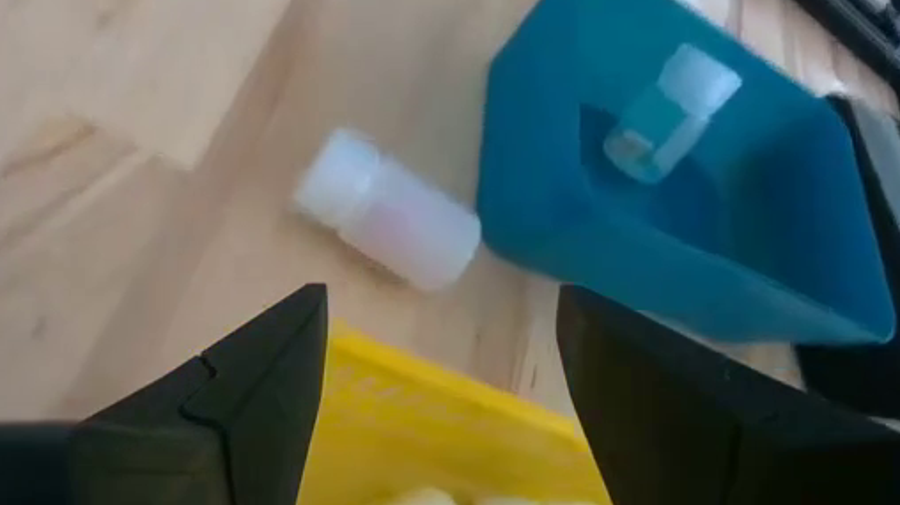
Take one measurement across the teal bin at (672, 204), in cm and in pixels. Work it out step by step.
Physical span ~ 20.2 cm
Edges: (495, 60), (889, 337)
Span in pixels = sqrt((889 - 495)**2 + (337 - 60)**2) = 482 px
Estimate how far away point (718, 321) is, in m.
0.254
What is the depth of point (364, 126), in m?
0.229
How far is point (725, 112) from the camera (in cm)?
30.6
